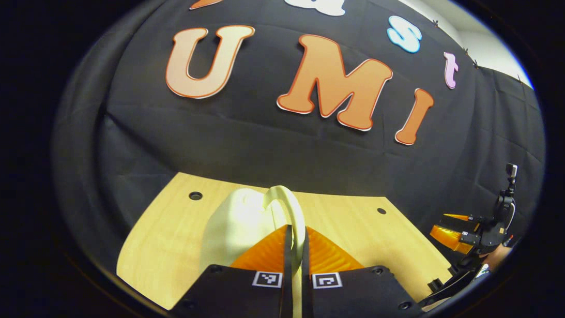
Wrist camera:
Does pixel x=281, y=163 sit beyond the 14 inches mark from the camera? Yep
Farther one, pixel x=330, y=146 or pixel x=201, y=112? The more distant is pixel x=330, y=146.
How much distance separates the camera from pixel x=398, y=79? About 19.3 inches from the camera.
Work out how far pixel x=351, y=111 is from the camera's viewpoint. Roughly 22.2 inches.
